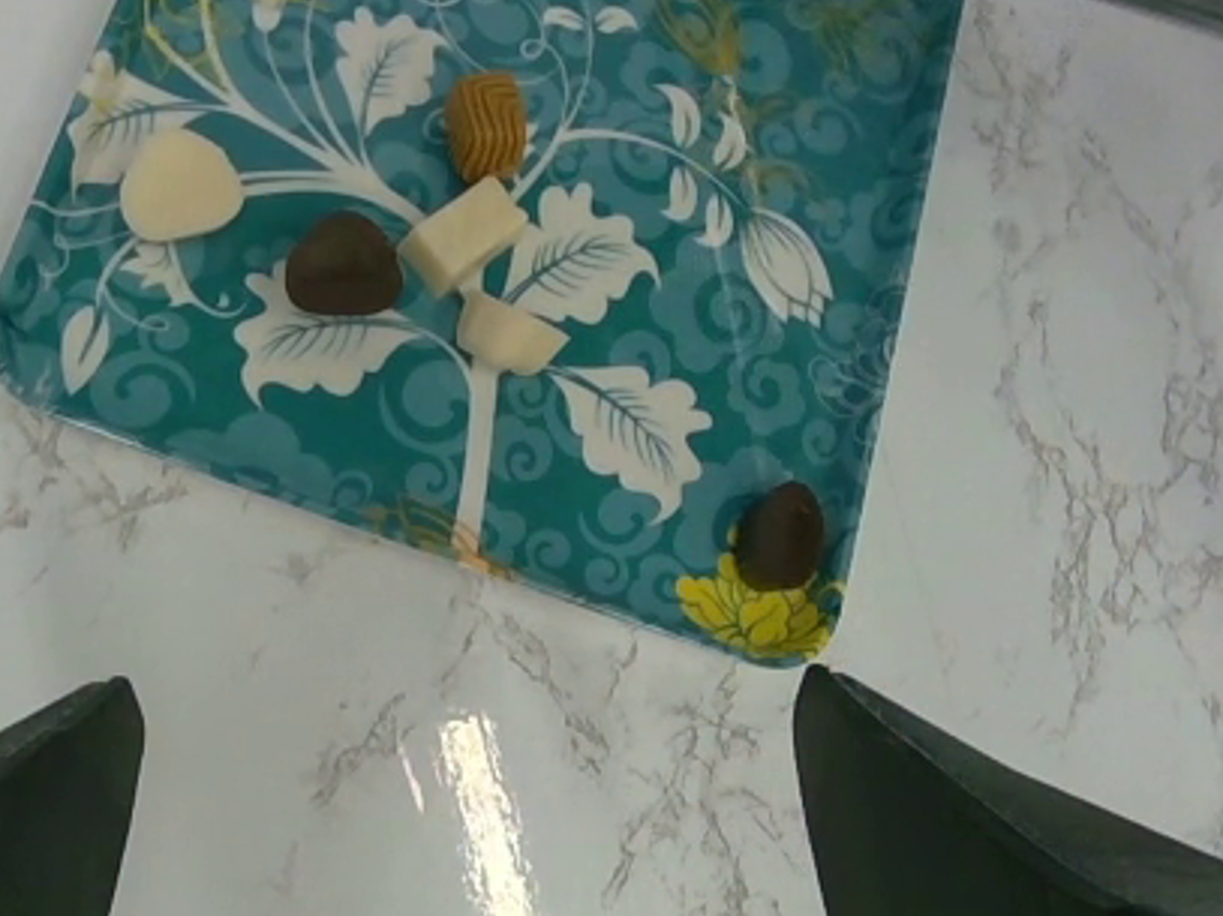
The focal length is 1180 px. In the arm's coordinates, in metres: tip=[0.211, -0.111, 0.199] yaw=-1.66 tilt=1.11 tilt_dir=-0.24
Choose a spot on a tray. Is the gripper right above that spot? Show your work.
Tray: at (734, 88)
Where the gripper would land: (276, 765)
Gap right in the image ≈ 0.149 m
Gap up in the image ≈ 0.230 m
Image right, in the arm's axes = (cos(yaw), sin(yaw)) = (cos(-1.66), sin(-1.66)) = (-0.089, -0.996)
Image up, in the arm's axes = (-sin(yaw), cos(yaw)) = (0.996, -0.089)
Move = gap right × image right + gap up × image up = 0.149 × (-0.089, -0.996) + 0.230 × (0.996, -0.089) = (0.216, -0.169) m
Target = tip + move = (0.211, -0.111) + (0.216, -0.169) = (0.427, -0.280) m
Length of the move = √(0.216² + (-0.169)²) = 0.274 m
Lined up (within 0.02 m)? 0.274 ≥ 0.02, so no
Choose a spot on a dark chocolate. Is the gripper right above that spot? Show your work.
Dark chocolate: at (341, 271)
Where the gripper would land: (276, 765)
Gap right in the image ≈ 0.010 m
Gap up in the image ≈ 0.134 m
Image right, in the arm's axes = (cos(yaw), sin(yaw)) = (cos(-1.66), sin(-1.66)) = (-0.089, -0.996)
Image up, in the arm's axes = (-sin(yaw), cos(yaw)) = (0.996, -0.089)
Move = gap right × image right + gap up × image up = 0.010 × (-0.089, -0.996) + 0.134 × (0.996, -0.089) = (0.133, -0.022) m
Target = tip + move = (0.211, -0.111) + (0.133, -0.022) = (0.344, -0.133) m
Length of the move = √(0.133² + (-0.022)²) = 0.135 m
Lined up (within 0.02 m)? 0.135 ≥ 0.02, so no
